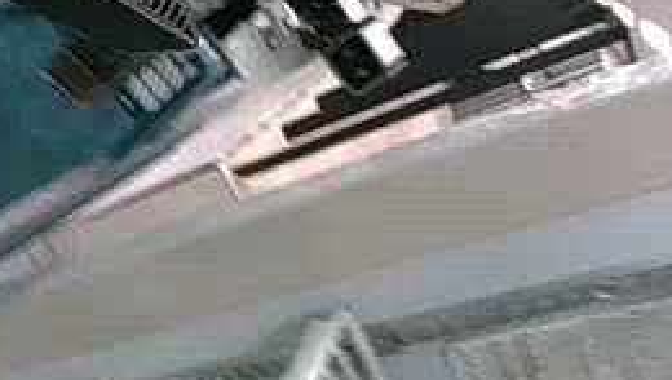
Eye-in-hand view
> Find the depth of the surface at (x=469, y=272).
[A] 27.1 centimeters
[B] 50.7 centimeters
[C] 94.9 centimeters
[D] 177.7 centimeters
[A] 27.1 centimeters
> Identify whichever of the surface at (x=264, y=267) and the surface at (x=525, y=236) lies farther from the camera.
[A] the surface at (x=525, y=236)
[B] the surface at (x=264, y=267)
[B] the surface at (x=264, y=267)
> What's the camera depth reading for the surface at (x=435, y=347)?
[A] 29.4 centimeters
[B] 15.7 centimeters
[A] 29.4 centimeters
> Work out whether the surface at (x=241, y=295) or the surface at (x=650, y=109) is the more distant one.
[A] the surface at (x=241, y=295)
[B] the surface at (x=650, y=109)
[A] the surface at (x=241, y=295)
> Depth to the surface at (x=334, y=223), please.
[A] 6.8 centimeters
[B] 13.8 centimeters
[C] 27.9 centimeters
[C] 27.9 centimeters
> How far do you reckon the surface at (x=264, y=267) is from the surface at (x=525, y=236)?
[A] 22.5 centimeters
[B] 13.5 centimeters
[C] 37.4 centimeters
[B] 13.5 centimeters
